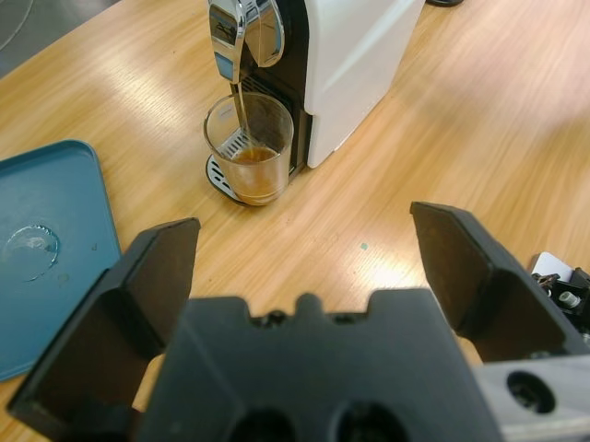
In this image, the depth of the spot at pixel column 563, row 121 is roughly 39.6 cm.
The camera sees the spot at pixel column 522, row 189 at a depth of 35.2 cm.
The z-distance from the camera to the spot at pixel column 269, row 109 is 24.3 cm.
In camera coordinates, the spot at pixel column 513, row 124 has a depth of 38.5 cm.
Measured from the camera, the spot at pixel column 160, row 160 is 32.9 cm away.
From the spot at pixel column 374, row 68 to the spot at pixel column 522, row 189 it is 24.9 cm.
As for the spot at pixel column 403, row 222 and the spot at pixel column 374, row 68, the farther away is the spot at pixel column 403, row 222.
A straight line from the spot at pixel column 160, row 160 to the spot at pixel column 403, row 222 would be 30.0 cm long.
